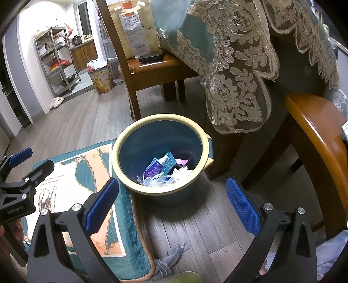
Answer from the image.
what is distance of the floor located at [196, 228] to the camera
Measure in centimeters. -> 40.5 centimeters
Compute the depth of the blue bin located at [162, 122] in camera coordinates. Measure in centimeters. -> 42.9 centimeters
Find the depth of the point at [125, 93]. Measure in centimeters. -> 116.6 centimeters
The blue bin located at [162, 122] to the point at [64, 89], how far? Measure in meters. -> 2.215 meters
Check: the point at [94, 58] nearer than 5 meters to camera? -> yes
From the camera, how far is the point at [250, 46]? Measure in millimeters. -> 141 millimeters
